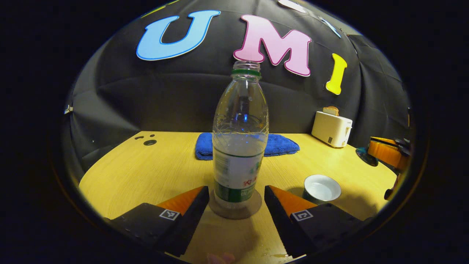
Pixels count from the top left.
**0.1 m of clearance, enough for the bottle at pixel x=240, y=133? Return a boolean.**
True

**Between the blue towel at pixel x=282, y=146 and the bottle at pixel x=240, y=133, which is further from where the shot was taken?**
The blue towel.

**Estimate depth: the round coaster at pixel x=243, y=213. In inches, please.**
5.7 in.

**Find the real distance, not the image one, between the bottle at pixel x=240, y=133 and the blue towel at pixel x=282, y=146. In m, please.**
0.300 m.

